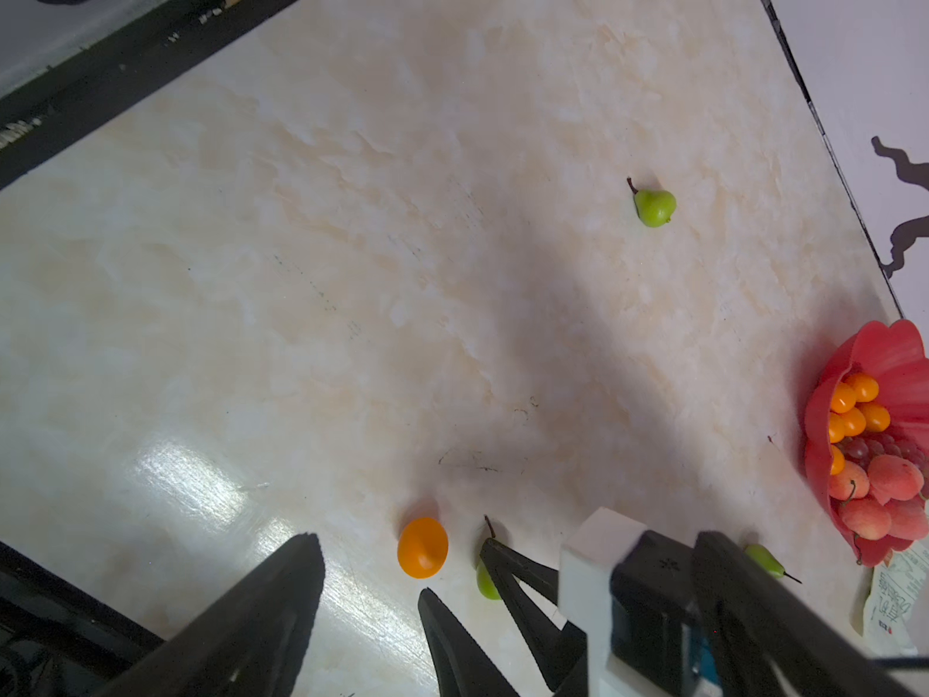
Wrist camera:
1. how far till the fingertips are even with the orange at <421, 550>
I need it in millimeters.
106 millimeters
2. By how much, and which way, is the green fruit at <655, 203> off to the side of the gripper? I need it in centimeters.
Right 13 centimeters
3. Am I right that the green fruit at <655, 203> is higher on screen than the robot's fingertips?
Yes
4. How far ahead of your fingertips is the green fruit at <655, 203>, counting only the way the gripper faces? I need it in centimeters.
28 centimeters
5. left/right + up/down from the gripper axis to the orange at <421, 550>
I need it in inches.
Left 2 inches, down 5 inches
